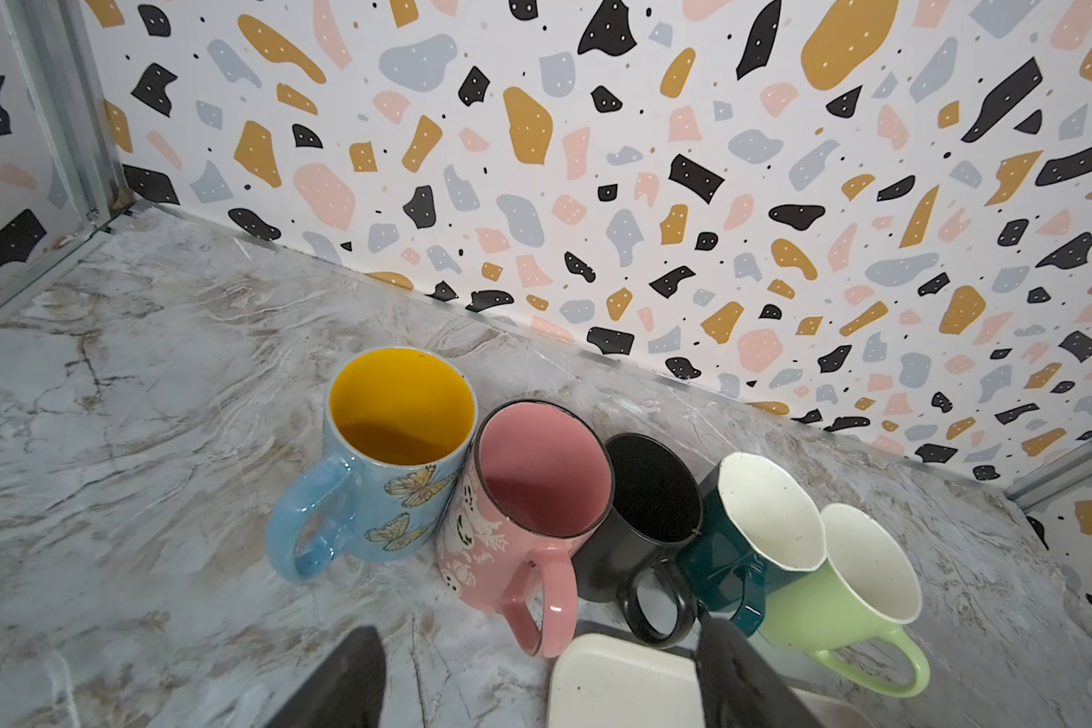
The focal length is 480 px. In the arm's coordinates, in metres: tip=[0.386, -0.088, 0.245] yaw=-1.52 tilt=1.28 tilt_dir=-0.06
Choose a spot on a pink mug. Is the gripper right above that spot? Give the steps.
Pink mug: at (515, 539)
Spot straight below the gripper: below the picture
Offset right in the picture ≈ 0.034 m
Offset up in the picture ≈ 0.094 m
Picture right, in the arm's axes = (cos(yaw), sin(yaw)) = (cos(-1.52), sin(-1.52)) = (0.051, -0.999)
Picture up, in the arm's axes = (-sin(yaw), cos(yaw)) = (0.999, 0.051)
Move = offset right × picture right + offset up × picture up = 0.034 × (0.051, -0.999) + 0.094 × (0.999, 0.051) = (0.096, -0.029) m
Target = tip + move = (0.386, -0.088) + (0.096, -0.029) = (0.482, -0.117) m
Distance to move = √(0.096² + (-0.029)²) = 0.100 m
Lined up (within 0.02 m)? 0.100 ≥ 0.02, so no
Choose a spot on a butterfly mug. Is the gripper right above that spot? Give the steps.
Butterfly mug: at (363, 507)
Spot straight below the gripper: below the picture
Offset right in the picture ≈ -0.046 m
Offset up in the picture ≈ 0.115 m
Picture right, in the arm's axes = (cos(yaw), sin(yaw)) = (cos(-1.52), sin(-1.52)) = (0.051, -0.999)
Picture up, in the arm's axes = (-sin(yaw), cos(yaw)) = (0.999, 0.051)
Move = offset right × picture right + offset up × picture up = -0.046 × (0.051, -0.999) + 0.115 × (0.999, 0.051) = (0.113, 0.052) m
Target = tip + move = (0.386, -0.088) + (0.113, 0.052) = (0.499, -0.036) m
Distance to move = √(0.113² + 0.052²) = 0.124 m
Lined up (within 0.02 m)? 0.124 ≥ 0.02, so no
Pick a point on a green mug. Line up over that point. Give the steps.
Green mug: at (857, 598)
Spot straight below the gripper: below the picture
Offset right in the picture ≈ 0.273 m
Offset up in the picture ≈ 0.097 m
Picture right, in the arm's axes = (cos(yaw), sin(yaw)) = (cos(-1.52), sin(-1.52)) = (0.051, -0.999)
Picture up, in the arm's axes = (-sin(yaw), cos(yaw)) = (0.999, 0.051)
Move = offset right × picture right + offset up × picture up = 0.273 × (0.051, -0.999) + 0.097 × (0.999, 0.051) = (0.111, -0.268) m
Target = tip + move = (0.386, -0.088) + (0.111, -0.268) = (0.497, -0.356) m
Distance to move = √(0.111² + (-0.268)²) = 0.290 m
Already lined up (within 0.02 m)? 0.290 ≥ 0.02, so no
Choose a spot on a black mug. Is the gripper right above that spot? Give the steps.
Black mug: at (667, 501)
Spot straight below the gripper: below the picture
Offset right in the picture ≈ 0.161 m
Offset up in the picture ≈ 0.163 m
Picture right, in the arm's axes = (cos(yaw), sin(yaw)) = (cos(-1.52), sin(-1.52)) = (0.051, -0.999)
Picture up, in the arm's axes = (-sin(yaw), cos(yaw)) = (0.999, 0.051)
Move = offset right × picture right + offset up × picture up = 0.161 × (0.051, -0.999) + 0.163 × (0.999, 0.051) = (0.171, -0.153) m
Target = tip + move = (0.386, -0.088) + (0.171, -0.153) = (0.557, -0.241) m
Distance to move = √(0.171² + (-0.153)²) = 0.229 m
Lined up (within 0.02 m)? 0.229 ≥ 0.02, so no
